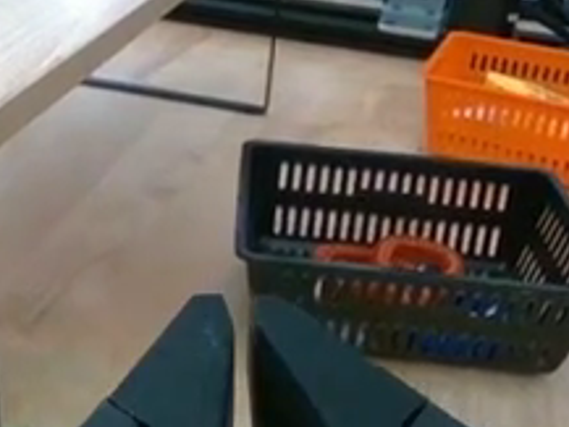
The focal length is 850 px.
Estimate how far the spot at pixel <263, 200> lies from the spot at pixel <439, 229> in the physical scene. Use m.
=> About 0.091 metres apart.
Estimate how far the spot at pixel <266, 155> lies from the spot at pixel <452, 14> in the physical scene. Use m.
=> About 0.367 metres apart.
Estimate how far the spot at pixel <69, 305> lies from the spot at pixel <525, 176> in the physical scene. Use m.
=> About 0.230 metres apart.
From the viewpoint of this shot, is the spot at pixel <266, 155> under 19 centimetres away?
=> no
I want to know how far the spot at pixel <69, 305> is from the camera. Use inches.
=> The depth is 15.1 inches.
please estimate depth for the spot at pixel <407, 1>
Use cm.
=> Around 80.8 centimetres.
